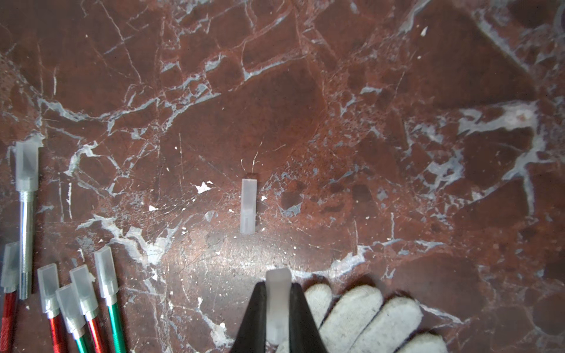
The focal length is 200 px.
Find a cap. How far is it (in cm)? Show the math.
Position in the image: (48, 277)
Edge pixels: (46, 265), (53, 316)
Apparent size = √((53 − 46)² + (316 − 265)²) = 51 px
Actual size ≈ 4.8 cm
Distance = focal length × actual size ÷ apparent size = 200 × 4.8 ÷ 51 = 18.8 cm
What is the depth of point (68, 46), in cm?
16.2
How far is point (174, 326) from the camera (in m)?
0.188
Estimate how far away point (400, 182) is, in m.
0.153
